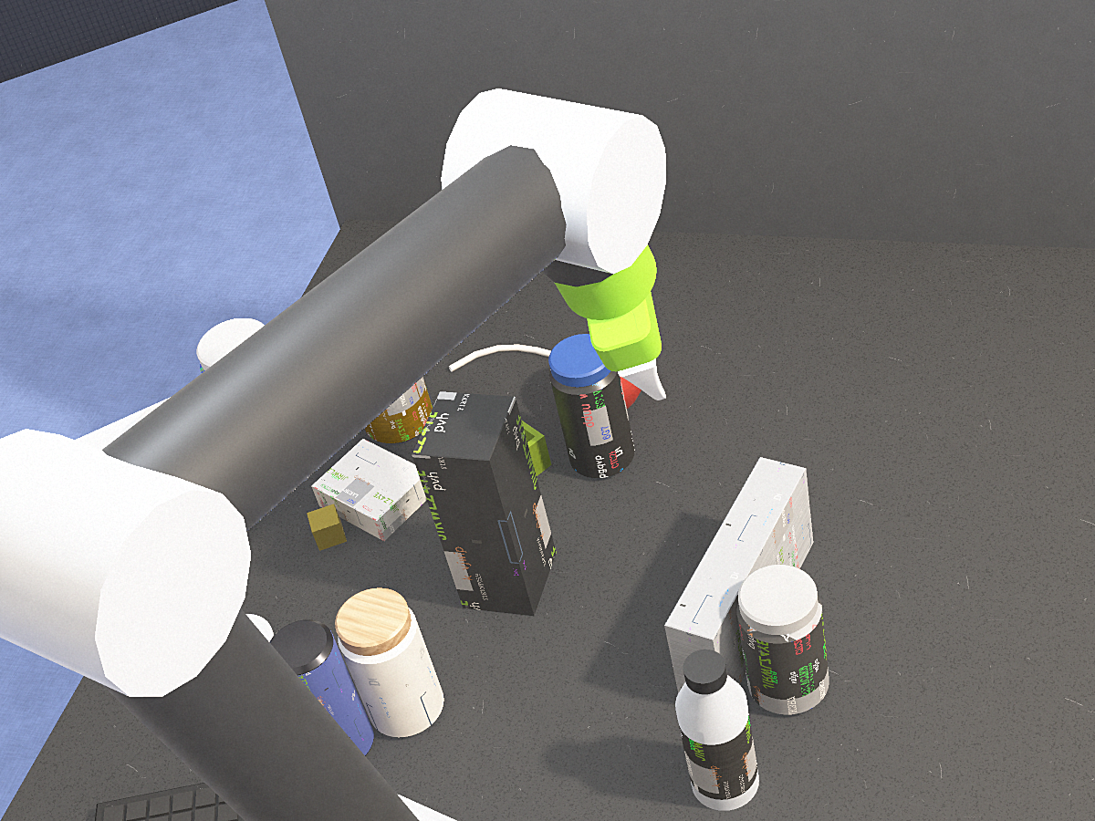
Can you tell me whether the bottle at pixel (716, 733) or the jar at pixel (590, 409) is closer to the camera? The bottle, it seems.
camera to the block at pixel (327, 527) distance pls Somewhere near 1.50 m.
Measure the straight-line distance from the box at pixel (735, 555) to the block at pixel (327, 527). My estimate is 0.40 m.
Depth reading at the box at pixel (735, 555)? 1.30 m, roughly.
Between the jar at pixel (590, 409) and the bottle at pixel (716, 733), what's the distance? My estimate is 0.37 m.
So which is further, pixel (148, 715) or pixel (787, 533)? It's pixel (787, 533).
Is pixel (449, 743) located more distant from the camera compared to pixel (255, 540)? no
